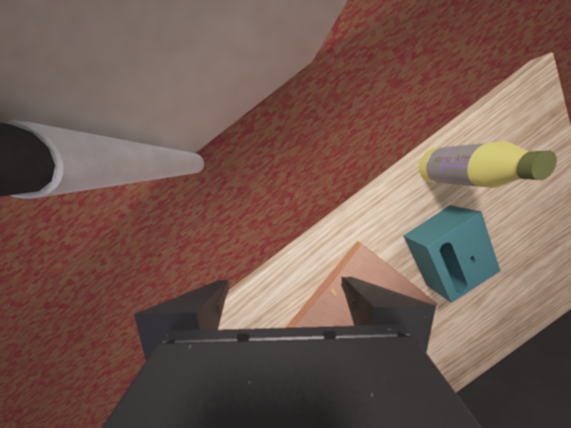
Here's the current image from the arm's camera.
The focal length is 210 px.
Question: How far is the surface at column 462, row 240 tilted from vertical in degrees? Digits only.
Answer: 90

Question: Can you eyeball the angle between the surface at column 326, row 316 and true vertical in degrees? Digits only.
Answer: 90

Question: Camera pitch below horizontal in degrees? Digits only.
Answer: 74

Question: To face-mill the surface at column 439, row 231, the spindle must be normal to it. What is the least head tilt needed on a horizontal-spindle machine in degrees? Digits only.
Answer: 0

